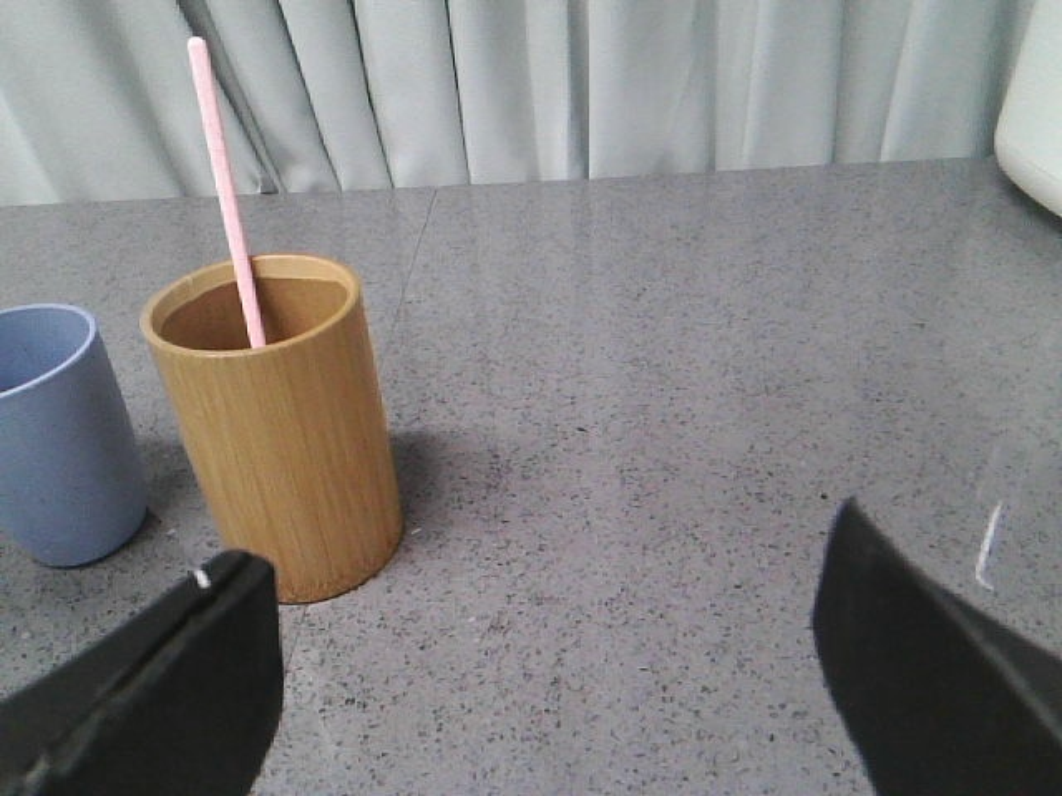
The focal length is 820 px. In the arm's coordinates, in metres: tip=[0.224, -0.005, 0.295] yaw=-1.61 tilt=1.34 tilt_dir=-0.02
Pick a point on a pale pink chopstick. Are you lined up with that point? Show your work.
Pale pink chopstick: pixel (196, 48)
Spot straight below the gripper: below the image
Offset right in the image ≈ -0.130 m
Offset up in the image ≈ 0.265 m
Image right, in the arm's axes = (cos(yaw), sin(yaw)) = (cos(-1.61), sin(-1.61)) = (-0.039, -0.999)
Image up, in the arm's axes = (-sin(yaw), cos(yaw)) = (0.999, -0.039)
Move = offset right × image right + offset up × image up = -0.130 × (-0.039, -0.999) + 0.265 × (0.999, -0.039) = (0.270, 0.120) m
Target = tip + move = (0.224, -0.005) + (0.270, 0.120) = (0.494, 0.115) m
Length of the move = √(0.270² + 0.120²) = 0.295 m
Lined up (within 0.02 m)? 0.295 ≥ 0.02, so no
